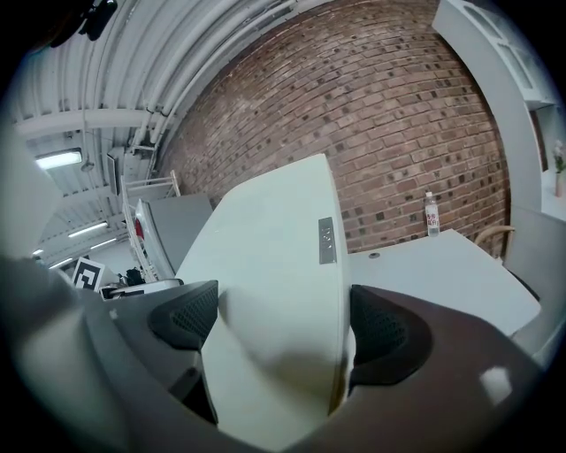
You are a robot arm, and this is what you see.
From where the picture was taken, the spot at [386, 262] is about 52 centimeters away.
The range from the camera to the spot at [317, 165] is 14 centimeters.
A string stretched from the spot at [308, 188] to the spot at [317, 165] would measure 4 centimeters.
Straight-line distance, the spot at [308, 113] to the spot at [398, 272]: 90 centimeters.
distance from the spot at [358, 156] to the spot at [386, 262] is roughly 53 centimeters
The spot at [308, 188] lies at roughly 12 centimeters from the camera.
